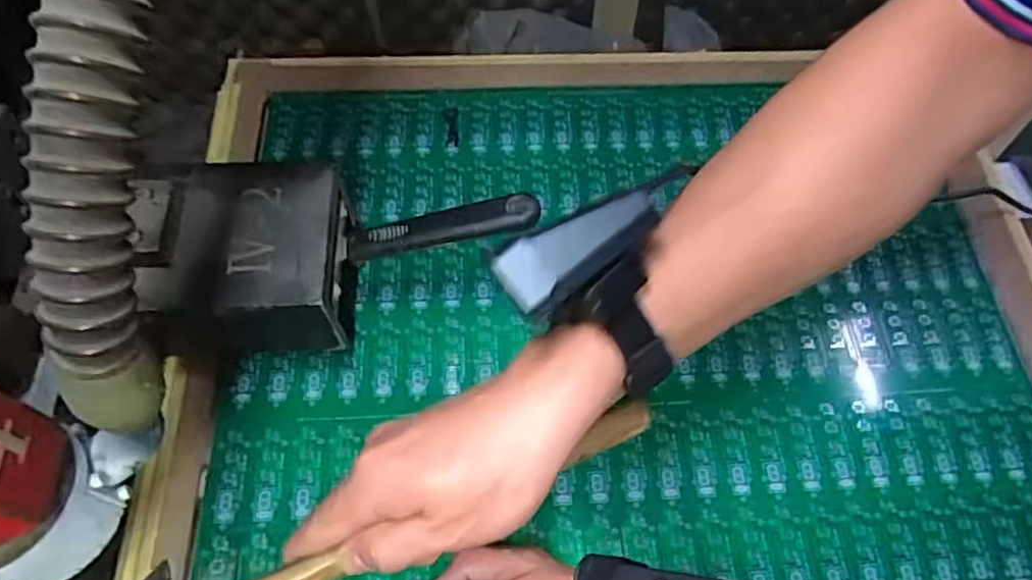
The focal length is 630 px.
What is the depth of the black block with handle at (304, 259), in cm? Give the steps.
Edges: (132, 218), (540, 218)
True span ~ 25.6 cm
Span in pixels = 540 - 132 = 408 px
Depth = focal length * true span / span in pixels = 630 * 25.6 / 408 = 39.5 cm
